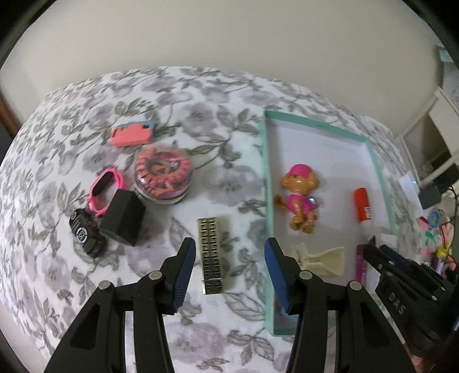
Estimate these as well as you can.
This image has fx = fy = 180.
**To bring the dark fob toward the pink toy dog, should the gripper drag it rightward in the image?
A. no B. yes**
B.

**Setting something down next to the orange glue bottle near (364, 205) but not between the orange glue bottle near (364, 205) and the pink watch, which side of the orange glue bottle near (364, 205) should it go, left or right?
A. right B. left**
A.

**After spinning the image a half circle, would the coral eraser lie left or right of centre?
A. left B. right**
B.

**To keep the pink toy dog in the shot while discarding one half, right or left, which half goes?
A. right B. left**
B.

**Does the coral eraser appear somewhere other than left of the photo's centre?
A. yes B. no**
B.

**To slide the orange glue bottle near (364, 205) away from the pink watch, which way should I push it, left or right, from the camera's view?
A. right B. left**
A.

